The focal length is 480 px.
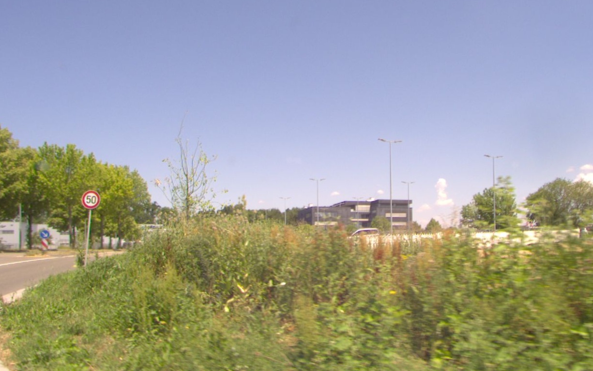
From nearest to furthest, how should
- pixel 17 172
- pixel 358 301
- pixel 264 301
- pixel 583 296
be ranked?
1. pixel 583 296
2. pixel 358 301
3. pixel 264 301
4. pixel 17 172

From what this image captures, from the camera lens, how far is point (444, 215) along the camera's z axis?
8333 mm

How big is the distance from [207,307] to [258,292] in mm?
1120

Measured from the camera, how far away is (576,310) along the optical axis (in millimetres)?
4795

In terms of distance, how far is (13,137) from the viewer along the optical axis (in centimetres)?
4182

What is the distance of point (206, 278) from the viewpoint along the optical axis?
798 cm

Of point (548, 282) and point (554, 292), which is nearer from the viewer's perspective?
point (548, 282)

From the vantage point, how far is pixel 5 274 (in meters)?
17.6

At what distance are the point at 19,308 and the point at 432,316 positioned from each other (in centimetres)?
738

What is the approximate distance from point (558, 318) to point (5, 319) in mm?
8128

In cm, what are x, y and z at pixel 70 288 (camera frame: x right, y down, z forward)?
(-510, 227, 1109)

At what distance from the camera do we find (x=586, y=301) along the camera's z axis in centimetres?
449

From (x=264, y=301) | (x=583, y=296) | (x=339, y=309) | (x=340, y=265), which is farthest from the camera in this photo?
(x=264, y=301)

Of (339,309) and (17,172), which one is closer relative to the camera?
(339,309)

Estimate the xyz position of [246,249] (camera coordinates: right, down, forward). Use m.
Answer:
(-0.80, 0.99, 7.71)

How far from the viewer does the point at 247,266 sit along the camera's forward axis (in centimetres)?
791

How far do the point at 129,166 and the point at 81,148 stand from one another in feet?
83.8

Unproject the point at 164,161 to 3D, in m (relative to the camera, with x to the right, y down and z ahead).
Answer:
(-3.96, -0.66, 14.91)

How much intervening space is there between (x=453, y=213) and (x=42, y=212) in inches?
2126

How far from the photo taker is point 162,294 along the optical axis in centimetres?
644

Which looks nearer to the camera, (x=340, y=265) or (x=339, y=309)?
(x=339, y=309)

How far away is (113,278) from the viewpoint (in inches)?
384

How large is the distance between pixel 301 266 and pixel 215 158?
28.1 ft
